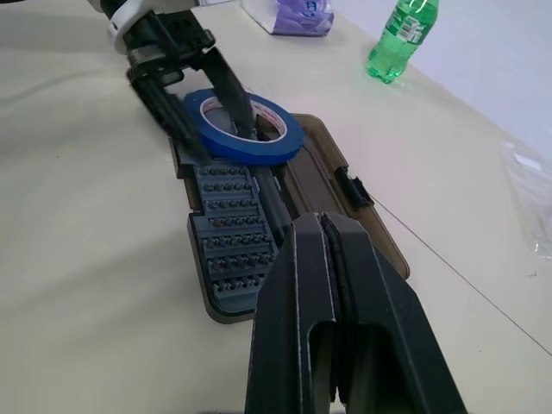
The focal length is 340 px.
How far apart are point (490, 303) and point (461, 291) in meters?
0.031

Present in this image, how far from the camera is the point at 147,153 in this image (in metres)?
0.282

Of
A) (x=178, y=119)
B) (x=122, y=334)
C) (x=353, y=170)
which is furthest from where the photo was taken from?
(x=353, y=170)

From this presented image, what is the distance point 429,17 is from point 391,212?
32.8cm

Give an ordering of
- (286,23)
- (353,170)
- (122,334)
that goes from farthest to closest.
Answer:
(286,23) → (353,170) → (122,334)

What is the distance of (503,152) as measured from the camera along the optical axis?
528 millimetres

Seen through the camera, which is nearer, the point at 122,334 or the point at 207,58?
the point at 122,334

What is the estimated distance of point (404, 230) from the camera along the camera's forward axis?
1.088 feet

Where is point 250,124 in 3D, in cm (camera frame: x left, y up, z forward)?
(1.9, 7.3, 30.5)

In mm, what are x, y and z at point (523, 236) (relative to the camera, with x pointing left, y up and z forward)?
(-292, -36, 393)

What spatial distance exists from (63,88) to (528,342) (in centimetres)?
46.5

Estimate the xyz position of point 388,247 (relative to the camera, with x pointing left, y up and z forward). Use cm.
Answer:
(-10.1, -3.6, 29.7)

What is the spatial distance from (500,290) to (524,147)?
0.379 metres

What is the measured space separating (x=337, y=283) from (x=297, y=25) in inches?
22.03

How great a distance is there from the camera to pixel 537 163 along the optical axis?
536 millimetres

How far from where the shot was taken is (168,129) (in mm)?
263

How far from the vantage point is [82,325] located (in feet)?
0.611

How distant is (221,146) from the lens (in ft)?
0.888

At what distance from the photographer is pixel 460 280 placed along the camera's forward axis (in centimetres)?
31.2

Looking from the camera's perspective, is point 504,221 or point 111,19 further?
point 504,221

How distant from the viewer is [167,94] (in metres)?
0.258

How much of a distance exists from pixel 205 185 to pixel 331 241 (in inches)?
7.73
